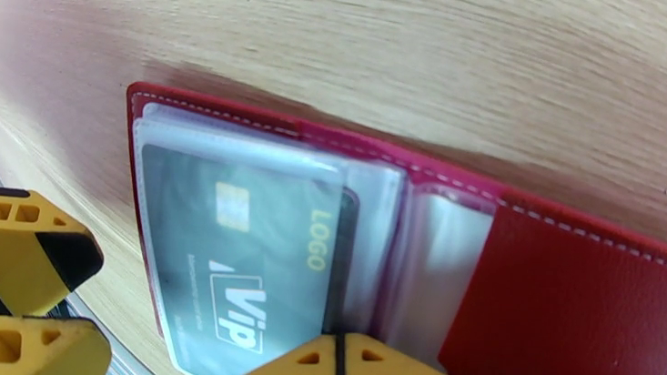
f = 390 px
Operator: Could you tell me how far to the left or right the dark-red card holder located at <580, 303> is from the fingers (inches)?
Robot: That's 1.8 in right.
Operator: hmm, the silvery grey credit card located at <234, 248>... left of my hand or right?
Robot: Left, I think.
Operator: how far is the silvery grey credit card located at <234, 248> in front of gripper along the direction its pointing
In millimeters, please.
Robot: Approximately 12 mm.
